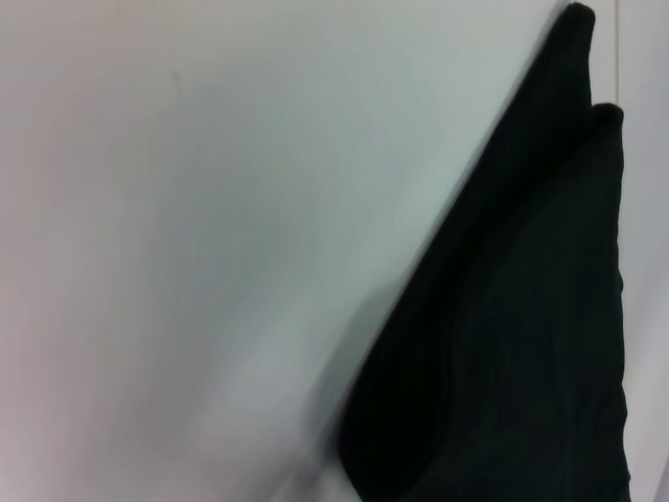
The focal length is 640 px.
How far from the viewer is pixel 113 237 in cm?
11.1

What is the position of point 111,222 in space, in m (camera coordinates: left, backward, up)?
(0.037, -0.110, 0.006)

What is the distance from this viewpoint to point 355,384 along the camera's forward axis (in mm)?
188

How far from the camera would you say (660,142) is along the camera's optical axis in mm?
463

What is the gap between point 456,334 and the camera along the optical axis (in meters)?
0.198

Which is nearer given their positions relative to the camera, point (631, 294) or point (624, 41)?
point (624, 41)

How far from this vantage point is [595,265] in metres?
0.304

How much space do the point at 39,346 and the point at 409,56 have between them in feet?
0.397

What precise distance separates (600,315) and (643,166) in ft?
0.500

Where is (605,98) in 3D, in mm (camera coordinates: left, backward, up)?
(-144, -332, 80)

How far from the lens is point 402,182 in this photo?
0.186 meters

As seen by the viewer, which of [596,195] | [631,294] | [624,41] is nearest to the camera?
[596,195]

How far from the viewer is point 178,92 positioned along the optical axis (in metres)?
0.116

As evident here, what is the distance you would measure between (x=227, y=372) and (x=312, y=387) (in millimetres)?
35

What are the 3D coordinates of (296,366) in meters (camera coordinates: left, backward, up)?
(0.008, -0.162, -0.029)

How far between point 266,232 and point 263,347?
0.028m

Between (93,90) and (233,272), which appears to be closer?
(93,90)

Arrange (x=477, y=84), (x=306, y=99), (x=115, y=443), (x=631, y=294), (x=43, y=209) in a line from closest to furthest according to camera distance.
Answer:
(x=43, y=209) → (x=115, y=443) → (x=306, y=99) → (x=477, y=84) → (x=631, y=294)

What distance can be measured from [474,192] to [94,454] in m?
0.149

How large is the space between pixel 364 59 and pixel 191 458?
10.3 centimetres

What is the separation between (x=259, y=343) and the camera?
0.488 feet

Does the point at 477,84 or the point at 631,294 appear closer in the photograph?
the point at 477,84

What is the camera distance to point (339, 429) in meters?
0.186
